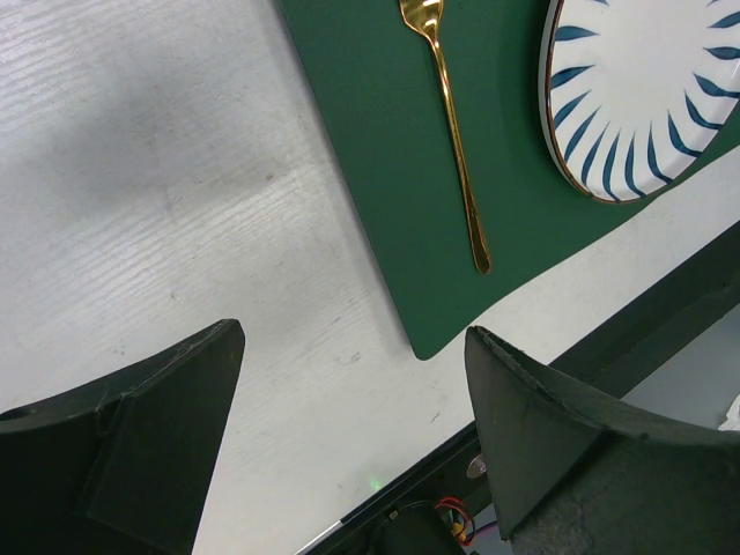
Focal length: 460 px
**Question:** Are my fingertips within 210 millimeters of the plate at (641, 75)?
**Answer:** no

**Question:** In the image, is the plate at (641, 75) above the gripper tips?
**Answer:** Yes.

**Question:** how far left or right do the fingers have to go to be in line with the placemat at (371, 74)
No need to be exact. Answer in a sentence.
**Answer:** Seen from the wrist camera, the placemat is offset from the fingertips by 5 millimeters to the right.

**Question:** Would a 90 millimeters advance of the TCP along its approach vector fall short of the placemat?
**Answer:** yes

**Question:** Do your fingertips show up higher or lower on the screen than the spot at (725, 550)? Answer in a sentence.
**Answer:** In the photo, the fingertips appear higher than the spot at (725, 550).

